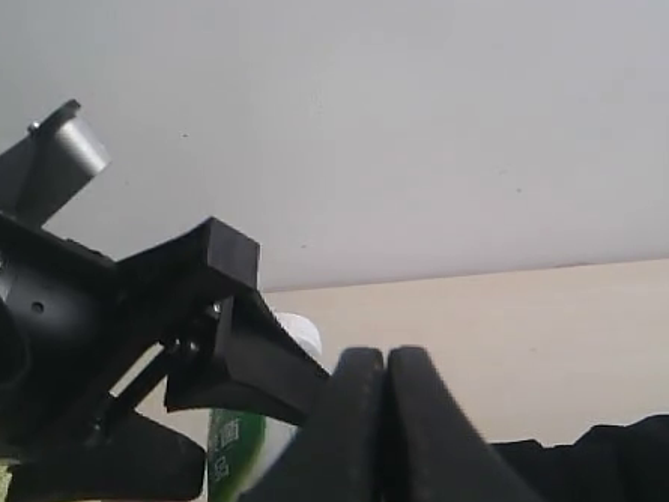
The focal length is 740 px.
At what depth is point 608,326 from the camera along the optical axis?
1.940 feet

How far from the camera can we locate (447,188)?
0.680 metres

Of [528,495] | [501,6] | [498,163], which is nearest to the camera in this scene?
[528,495]

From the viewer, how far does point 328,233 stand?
0.709 metres

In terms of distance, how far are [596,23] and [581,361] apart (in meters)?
0.281

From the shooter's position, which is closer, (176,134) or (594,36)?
(594,36)

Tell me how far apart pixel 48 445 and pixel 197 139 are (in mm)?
460

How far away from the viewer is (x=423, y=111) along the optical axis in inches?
25.49

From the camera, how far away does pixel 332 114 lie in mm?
655

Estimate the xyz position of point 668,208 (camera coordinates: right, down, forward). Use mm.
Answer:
(310, -40, 673)

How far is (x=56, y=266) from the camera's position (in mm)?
236

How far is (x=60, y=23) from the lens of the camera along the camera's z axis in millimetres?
636

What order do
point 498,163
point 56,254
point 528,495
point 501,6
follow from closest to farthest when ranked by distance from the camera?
point 528,495, point 56,254, point 501,6, point 498,163

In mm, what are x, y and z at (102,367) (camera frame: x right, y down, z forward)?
(-70, 35, 235)

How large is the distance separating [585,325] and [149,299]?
1.462 ft

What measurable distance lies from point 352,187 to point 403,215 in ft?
0.183

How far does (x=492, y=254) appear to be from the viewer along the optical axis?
0.707 m

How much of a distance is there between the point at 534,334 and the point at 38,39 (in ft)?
1.591

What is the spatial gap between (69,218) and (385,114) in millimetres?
315

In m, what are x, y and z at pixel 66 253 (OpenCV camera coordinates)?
(-0.081, 0.000, 0.233)

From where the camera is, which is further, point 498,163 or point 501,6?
point 498,163

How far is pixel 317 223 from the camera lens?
2.311ft
